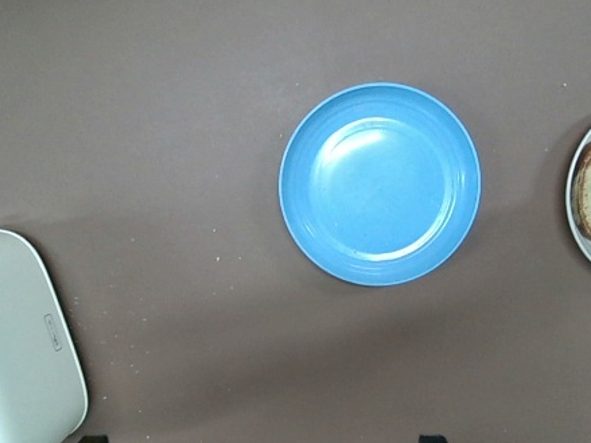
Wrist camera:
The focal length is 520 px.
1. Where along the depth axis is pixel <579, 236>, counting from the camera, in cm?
I'd estimate 52.5 cm.
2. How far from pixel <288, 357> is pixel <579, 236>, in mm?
Looks like 324 mm.
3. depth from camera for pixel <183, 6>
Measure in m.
Its depth is about 0.526 m.
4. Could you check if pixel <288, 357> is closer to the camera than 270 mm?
Nope.
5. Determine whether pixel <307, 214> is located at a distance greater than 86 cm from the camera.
Nope.
